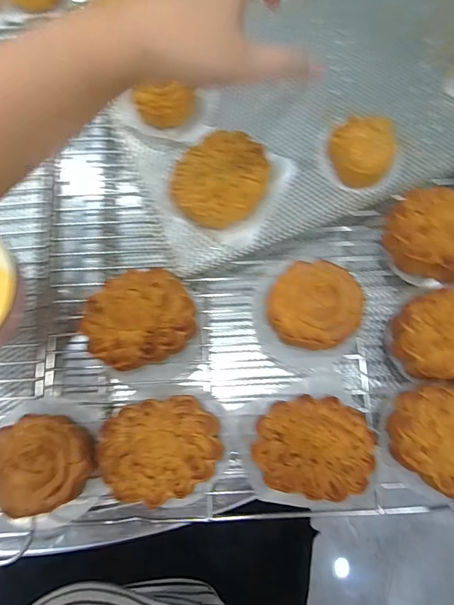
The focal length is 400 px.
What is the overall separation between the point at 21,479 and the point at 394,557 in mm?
964

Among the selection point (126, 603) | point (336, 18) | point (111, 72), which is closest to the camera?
point (111, 72)

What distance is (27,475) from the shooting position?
10.81 inches

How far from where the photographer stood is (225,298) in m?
0.37

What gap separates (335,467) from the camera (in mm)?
266

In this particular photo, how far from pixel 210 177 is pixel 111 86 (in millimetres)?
125

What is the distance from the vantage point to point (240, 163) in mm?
351

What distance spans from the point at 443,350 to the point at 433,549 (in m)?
0.88

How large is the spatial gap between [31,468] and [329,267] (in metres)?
0.26

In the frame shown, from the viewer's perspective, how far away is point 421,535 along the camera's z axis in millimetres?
903

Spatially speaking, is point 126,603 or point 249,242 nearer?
point 126,603

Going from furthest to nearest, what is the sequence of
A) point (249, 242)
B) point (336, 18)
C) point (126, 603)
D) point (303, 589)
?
point (303, 589) → point (336, 18) → point (249, 242) → point (126, 603)

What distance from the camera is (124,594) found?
0.27 metres

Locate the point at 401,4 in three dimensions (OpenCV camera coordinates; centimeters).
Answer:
(18.2, -30.8, 43.0)

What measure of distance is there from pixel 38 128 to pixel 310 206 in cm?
23.0

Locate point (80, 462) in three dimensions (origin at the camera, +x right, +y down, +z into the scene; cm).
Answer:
(-10.5, 11.6, 28.2)

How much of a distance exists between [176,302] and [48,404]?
141mm

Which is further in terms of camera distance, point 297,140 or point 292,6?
point 292,6

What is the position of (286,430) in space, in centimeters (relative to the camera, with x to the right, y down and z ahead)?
(4.3, 9.2, 27.6)

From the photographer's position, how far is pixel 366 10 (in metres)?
0.44

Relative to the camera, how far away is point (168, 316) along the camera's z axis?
30.5 centimetres

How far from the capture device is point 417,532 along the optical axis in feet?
2.97
